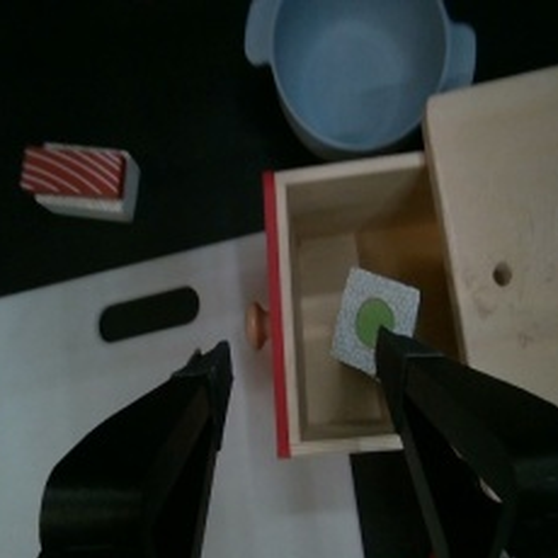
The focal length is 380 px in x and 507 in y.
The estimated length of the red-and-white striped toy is 9 cm.
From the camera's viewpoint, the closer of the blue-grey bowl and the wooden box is the wooden box.
